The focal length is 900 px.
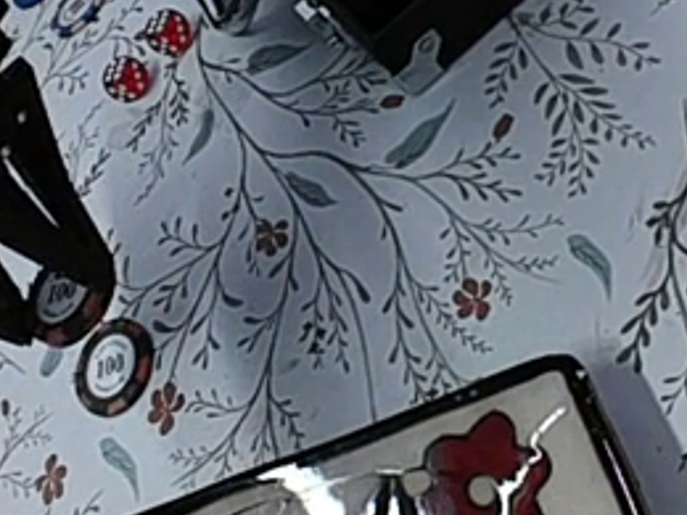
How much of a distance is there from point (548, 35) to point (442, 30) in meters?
0.038

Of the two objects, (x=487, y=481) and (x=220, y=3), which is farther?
(x=220, y=3)

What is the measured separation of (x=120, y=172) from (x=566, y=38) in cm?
20.6

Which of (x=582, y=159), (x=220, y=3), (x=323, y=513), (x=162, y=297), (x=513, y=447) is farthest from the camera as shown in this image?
(x=220, y=3)

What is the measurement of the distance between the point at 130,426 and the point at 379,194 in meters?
0.127

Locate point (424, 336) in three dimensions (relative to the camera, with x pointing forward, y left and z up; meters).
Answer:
(0.281, -0.025, -0.025)

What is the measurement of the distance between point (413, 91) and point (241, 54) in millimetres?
101

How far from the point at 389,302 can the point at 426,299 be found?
1.3 cm

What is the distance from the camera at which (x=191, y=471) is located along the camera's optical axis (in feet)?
1.008

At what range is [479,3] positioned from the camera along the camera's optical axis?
0.308 metres

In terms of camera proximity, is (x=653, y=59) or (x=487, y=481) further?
(x=653, y=59)

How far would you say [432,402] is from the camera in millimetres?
248

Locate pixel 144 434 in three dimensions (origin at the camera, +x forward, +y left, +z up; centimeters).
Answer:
(32.5, 7.4, -6.5)

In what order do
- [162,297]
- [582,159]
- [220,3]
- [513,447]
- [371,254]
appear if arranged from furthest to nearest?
[220,3] → [162,297] → [371,254] → [582,159] → [513,447]

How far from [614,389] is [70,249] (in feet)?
0.564

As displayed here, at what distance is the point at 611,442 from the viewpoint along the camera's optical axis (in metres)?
0.218

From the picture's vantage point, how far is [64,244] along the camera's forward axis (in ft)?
0.920

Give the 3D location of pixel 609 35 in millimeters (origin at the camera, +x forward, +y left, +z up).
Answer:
(292, -90, 76)

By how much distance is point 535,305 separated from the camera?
0.265m

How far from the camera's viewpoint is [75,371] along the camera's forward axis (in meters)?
0.355

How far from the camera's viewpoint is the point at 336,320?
301 mm

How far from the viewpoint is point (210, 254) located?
34.5cm

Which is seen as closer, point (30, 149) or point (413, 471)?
point (413, 471)
